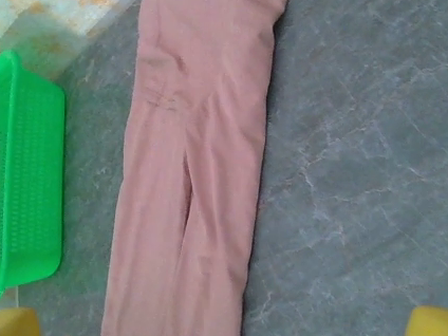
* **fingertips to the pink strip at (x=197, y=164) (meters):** 0.33
